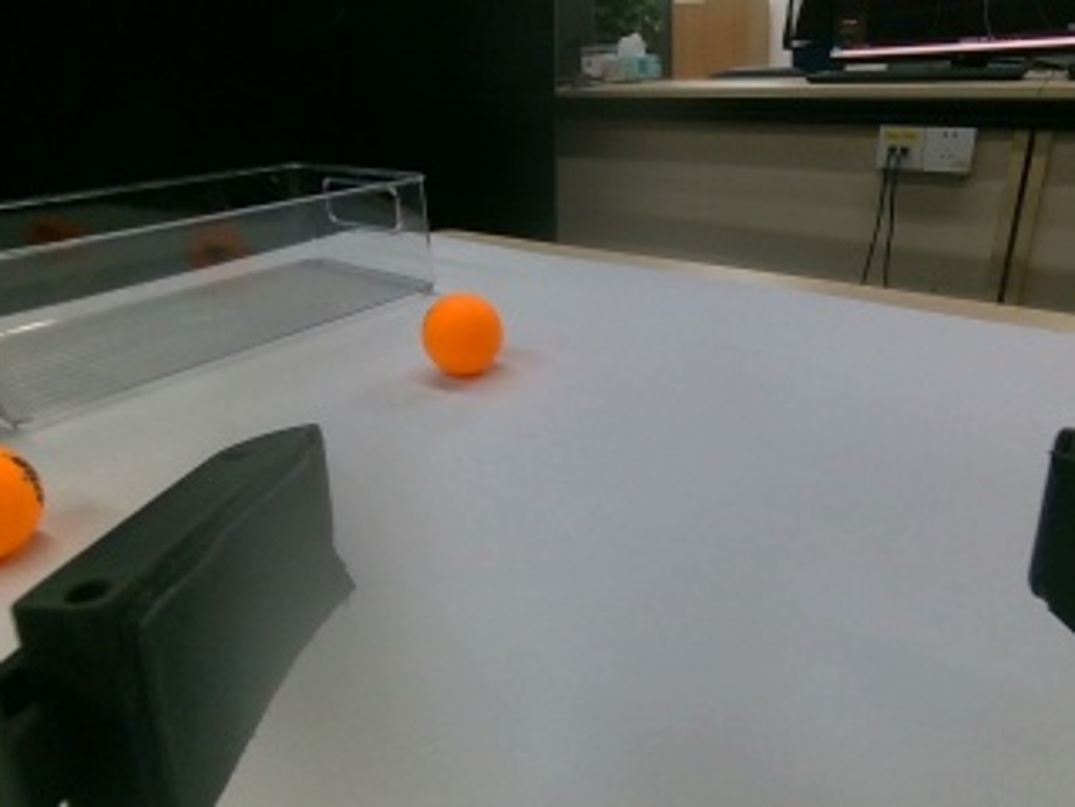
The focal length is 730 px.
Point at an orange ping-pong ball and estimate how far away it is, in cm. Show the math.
Position in the image: (465, 334)
Opposite edges: (463, 294), (463, 374)
Size in pixels = 374 - 294 = 80 px
Physical size ≈ 3.9 cm
Depth = focal length × physical size / size in pixels = 730 × 3.9 / 80 = 35.6 cm
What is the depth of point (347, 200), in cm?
42.1
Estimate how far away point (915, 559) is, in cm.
22.4
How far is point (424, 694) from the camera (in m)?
0.185
